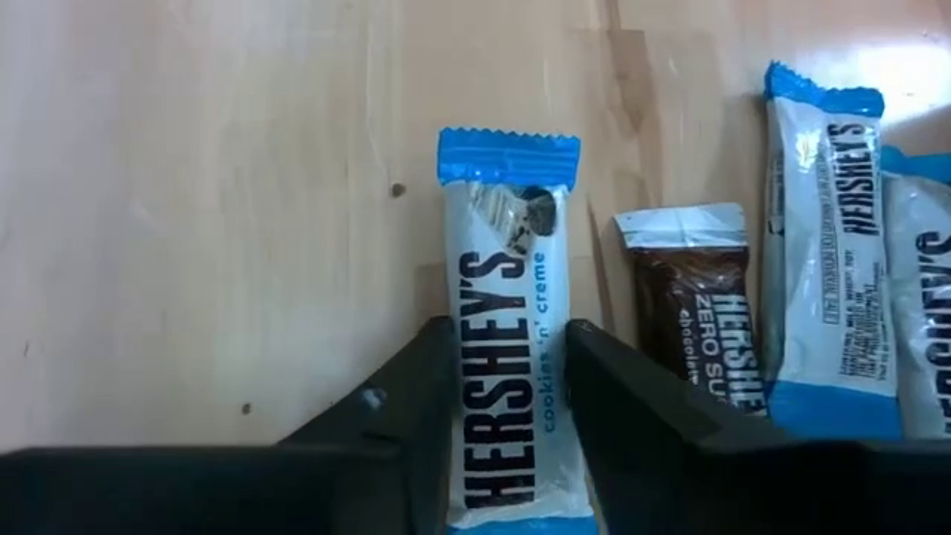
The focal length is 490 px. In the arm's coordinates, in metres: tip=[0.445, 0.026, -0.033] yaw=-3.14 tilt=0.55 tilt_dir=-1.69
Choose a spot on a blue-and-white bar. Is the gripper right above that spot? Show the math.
Blue-and-white bar: pixel (505, 327)
Spot straight below the gripper: (520, 348)
Error right in the image ≈ -0.008 m
Error up in the image ≈ 0.003 m
Image right, in the arm's axes = (cos(yaw), sin(yaw)) = (cos(-3.14), sin(-3.14)) = (-1.000, -0.002)
Image up, in the arm's axes = (-sin(yaw), cos(yaw)) = (0.002, -1.000)
Move = error right * image right + error up * image up = -0.008 * (-1.000, -0.002) + 0.003 * (0.002, -1.000) = (0.008, -0.003) m
Goal = tip + move = (0.445, 0.026) + (0.008, -0.003) = (0.453, 0.023) m
Distance to move = sqrt(0.008^2 + (-0.003)^2) = 0.009 m
Lined up (within 0.02 m)? 0.009 < 0.02, so yes
